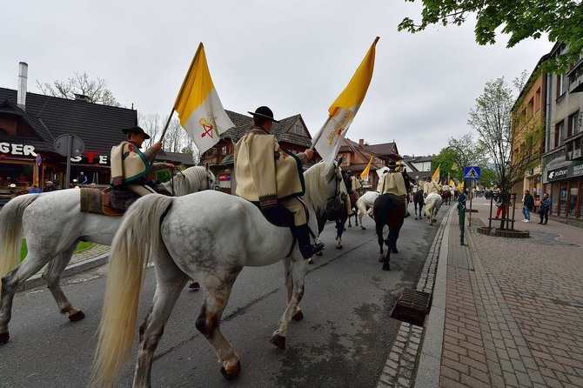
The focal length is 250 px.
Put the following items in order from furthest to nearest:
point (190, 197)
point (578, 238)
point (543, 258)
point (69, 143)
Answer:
point (578, 238) → point (543, 258) → point (69, 143) → point (190, 197)

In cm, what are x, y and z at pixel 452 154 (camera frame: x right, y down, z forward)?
(1770, -434, 2747)

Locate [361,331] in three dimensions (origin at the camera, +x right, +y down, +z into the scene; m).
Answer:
(0.87, 1.71, 3.12)

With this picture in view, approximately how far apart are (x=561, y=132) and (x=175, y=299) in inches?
875

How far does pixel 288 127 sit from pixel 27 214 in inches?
943

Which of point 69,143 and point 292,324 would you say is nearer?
point 292,324

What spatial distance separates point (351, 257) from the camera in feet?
21.2

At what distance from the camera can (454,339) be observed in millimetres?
2828

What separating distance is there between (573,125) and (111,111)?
34378 mm

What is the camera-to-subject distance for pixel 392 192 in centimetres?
640

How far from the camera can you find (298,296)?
113 inches

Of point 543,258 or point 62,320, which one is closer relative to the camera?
point 62,320

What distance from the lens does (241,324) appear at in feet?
10.5

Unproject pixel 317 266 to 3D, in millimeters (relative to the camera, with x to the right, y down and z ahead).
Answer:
(578, 1635, 5637)

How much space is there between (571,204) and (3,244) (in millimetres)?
22293

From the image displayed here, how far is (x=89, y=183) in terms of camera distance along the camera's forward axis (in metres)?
20.5

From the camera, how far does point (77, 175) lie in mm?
19641

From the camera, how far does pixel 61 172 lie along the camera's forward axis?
19.5m

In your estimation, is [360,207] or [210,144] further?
[360,207]

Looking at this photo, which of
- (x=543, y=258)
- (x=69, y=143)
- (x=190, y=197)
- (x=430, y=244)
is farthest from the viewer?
(x=430, y=244)

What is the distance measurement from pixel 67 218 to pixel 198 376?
231cm

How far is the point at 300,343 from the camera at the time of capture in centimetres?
283

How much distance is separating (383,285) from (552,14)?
16.8ft
